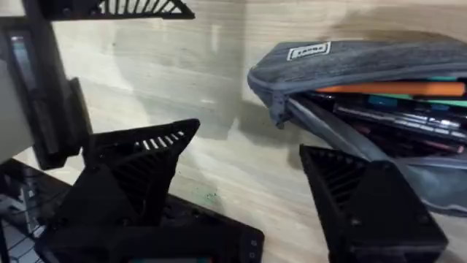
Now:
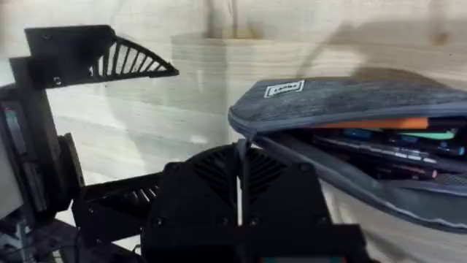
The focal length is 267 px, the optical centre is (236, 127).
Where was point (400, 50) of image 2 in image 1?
[439, 12]
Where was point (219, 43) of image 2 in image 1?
[238, 1]
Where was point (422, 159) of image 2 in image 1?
[450, 133]
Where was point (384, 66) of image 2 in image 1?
[419, 30]
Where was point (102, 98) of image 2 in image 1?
[109, 58]
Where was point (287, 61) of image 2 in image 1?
[311, 21]
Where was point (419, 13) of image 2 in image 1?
out of view
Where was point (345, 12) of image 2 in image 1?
out of view
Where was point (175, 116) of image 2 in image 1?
[186, 79]
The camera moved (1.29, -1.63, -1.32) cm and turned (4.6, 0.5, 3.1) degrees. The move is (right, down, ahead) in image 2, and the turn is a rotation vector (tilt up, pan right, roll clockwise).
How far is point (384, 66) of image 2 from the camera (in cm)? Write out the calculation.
Same point in image 1: (419, 30)
Lens distortion: small
Corrected for the turn = (419, 30) rotated by (-4.6, -0.5, -3.1) degrees = (406, 45)
Shift in x = 406 - 384 = 22 px
Pixels from centre = 406 - 236 = 170 px
Depth = (focal length * move right - pixels from centre * move ahead) / shift = (267 * 1.29 - 170 * (-1.32)) / 22 = (344.43 - (-224.4)) / 22 = 568.83 / 22 = 25.9 cm
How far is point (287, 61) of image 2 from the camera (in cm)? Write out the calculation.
Same point in image 1: (311, 21)
Lens distortion: small
Corrected for the turn = (311, 21) rotated by (-4.6, -0.5, -3.1) degrees = (301, 42)
Shift in y = 42 - 61 = -19 px
Pixels from centre = 42 - 127 = -85 px
Depth = (focal length * move down - pixels from centre * move ahead) / shift = (267 * (-1.63) - (-85) * (-1.32)) / (-19) = (-435.21 - 112.2) / (-19) = -547.41 / (-19) = 28.8 cm
